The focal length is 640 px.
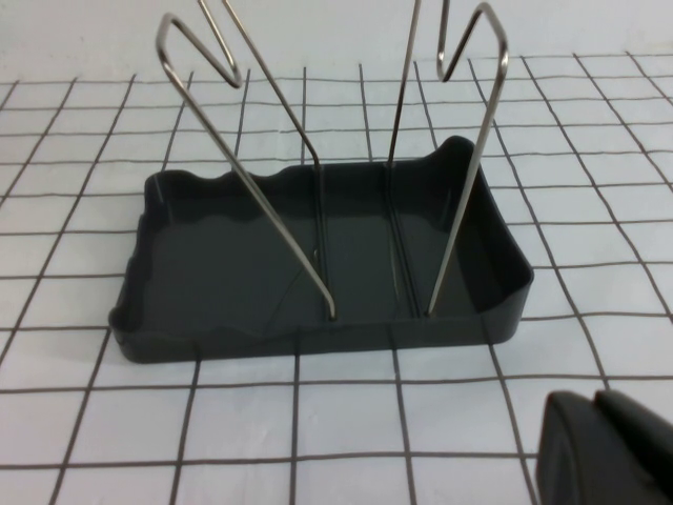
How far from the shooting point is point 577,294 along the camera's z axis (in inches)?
13.68

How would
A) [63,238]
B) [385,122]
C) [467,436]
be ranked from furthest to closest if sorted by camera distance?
[385,122] > [63,238] > [467,436]

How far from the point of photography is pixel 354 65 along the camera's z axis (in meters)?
0.549

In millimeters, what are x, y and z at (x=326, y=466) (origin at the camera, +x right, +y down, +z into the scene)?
(-3, 84, 269)

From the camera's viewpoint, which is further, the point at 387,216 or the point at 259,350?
the point at 387,216

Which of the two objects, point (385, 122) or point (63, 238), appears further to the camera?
point (385, 122)

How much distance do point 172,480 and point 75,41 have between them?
0.392m

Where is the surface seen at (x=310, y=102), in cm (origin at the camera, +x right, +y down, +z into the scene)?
(-1.9, -12.9, 50.4)

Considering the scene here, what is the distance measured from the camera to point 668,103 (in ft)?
1.666

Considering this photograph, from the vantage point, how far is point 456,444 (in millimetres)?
277

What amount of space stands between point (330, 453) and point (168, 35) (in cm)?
40.3

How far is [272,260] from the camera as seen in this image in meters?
0.367

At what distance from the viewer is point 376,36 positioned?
530 millimetres

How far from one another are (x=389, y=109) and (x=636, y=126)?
0.184 metres

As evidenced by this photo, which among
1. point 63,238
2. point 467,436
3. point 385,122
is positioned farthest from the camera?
point 385,122

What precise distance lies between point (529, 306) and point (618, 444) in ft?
0.829

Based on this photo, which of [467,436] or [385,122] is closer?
[467,436]

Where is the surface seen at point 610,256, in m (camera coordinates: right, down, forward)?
(0.159, -0.006, 0.371)

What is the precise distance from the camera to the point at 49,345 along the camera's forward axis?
31.8 centimetres

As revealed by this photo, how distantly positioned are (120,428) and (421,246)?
0.631ft

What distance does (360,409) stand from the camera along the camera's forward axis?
290mm

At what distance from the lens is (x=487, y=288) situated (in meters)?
0.348

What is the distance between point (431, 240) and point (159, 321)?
0.163 meters
